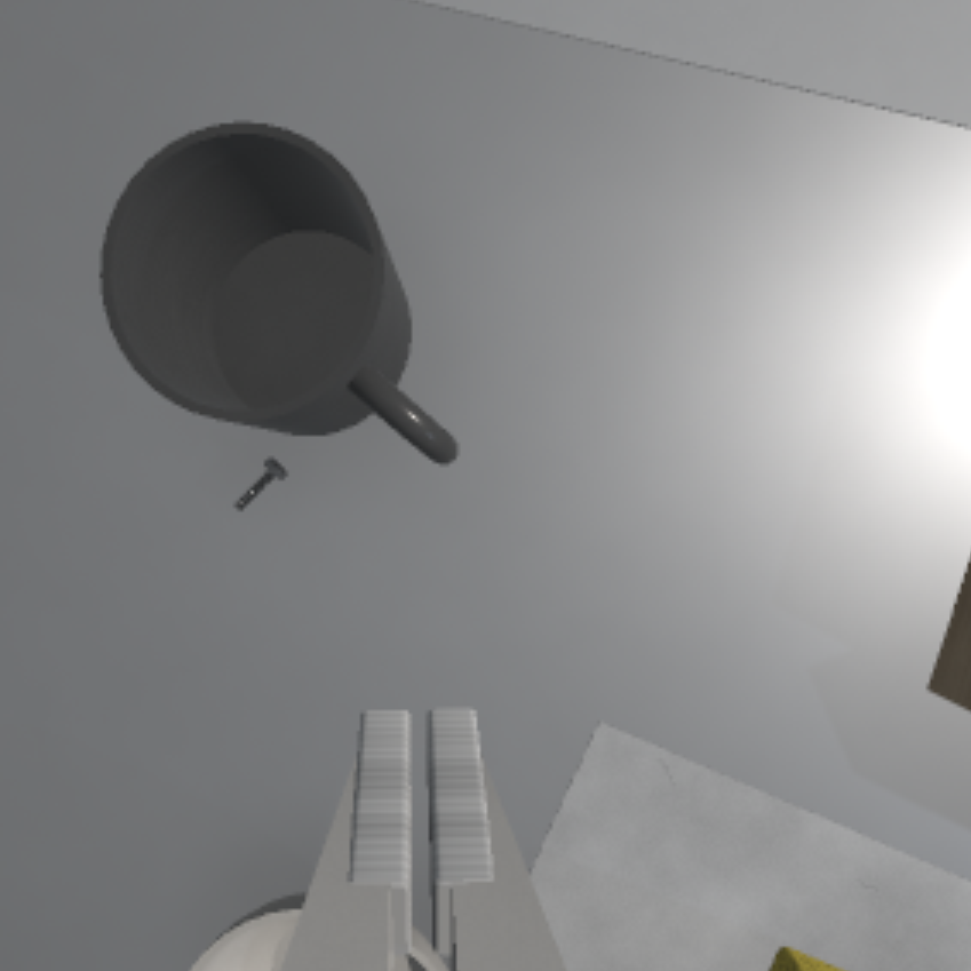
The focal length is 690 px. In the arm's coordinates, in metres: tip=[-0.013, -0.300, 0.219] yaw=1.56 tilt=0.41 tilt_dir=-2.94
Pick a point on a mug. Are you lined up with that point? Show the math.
Mug: at (262, 289)
Spot straight below the gripper: (450, 593)
Offset right in the image ≈ -0.070 m
Offset up in the image ≈ 0.118 m
Image right, in the arm's axes = (cos(yaw), sin(yaw)) = (cos(1.56), sin(1.56)) = (0.011, 1.000)
Image up, in the arm's axes = (-sin(yaw), cos(yaw)) = (-1.000, 0.011)
Move = offset right × image right + offset up × image up = -0.070 × (0.011, 1.000) + 0.118 × (-1.000, 0.011) = (-0.119, -0.069) m
New position = tip + move = (-0.013, -0.300) + (-0.119, -0.069) = (-0.132, -0.369) m
Length of the move = √((-0.119)² + (-0.069)²) = 0.138 m
Lined up (within 0.02 m)? 0.138 ≥ 0.02, so no
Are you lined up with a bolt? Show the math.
Bolt: at (272, 471)
Spot straight below the gripper: (450, 593)
Offset right in the image ≈ -0.067 m
Offset up in the image ≈ 0.048 m
Image right, in the arm's axes = (cos(yaw), sin(yaw)) = (cos(1.56), sin(1.56)) = (0.011, 1.000)
Image up, in the arm's axes = (-sin(yaw), cos(yaw)) = (-1.000, 0.011)
Move = offset right × image right + offset up × image up = -0.067 × (0.011, 1.000) + 0.048 × (-1.000, 0.011) = (-0.049, -0.066) m
New position = tip + move = (-0.013, -0.300) + (-0.049, -0.066) = (-0.062, -0.366) m
Length of the move = √((-0.049)² + (-0.066)²) = 0.082 m
Lined up (within 0.02 m)? 0.082 ≥ 0.02, so no
